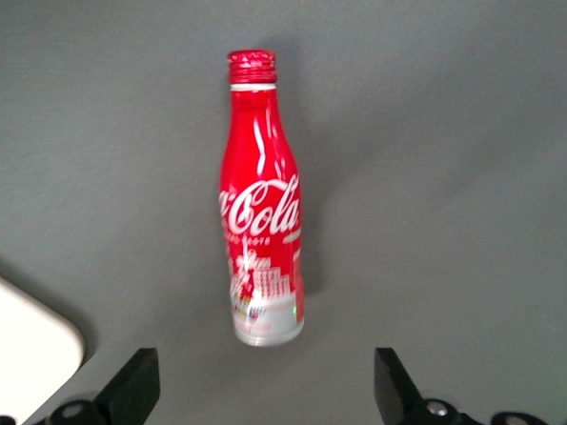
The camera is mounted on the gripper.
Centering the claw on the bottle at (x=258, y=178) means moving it 0 centimeters to the left and 7 centimeters up.
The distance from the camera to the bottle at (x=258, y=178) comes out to 19 centimeters.
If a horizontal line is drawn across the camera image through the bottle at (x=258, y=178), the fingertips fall below it.
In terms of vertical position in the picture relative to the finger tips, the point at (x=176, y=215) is further up.
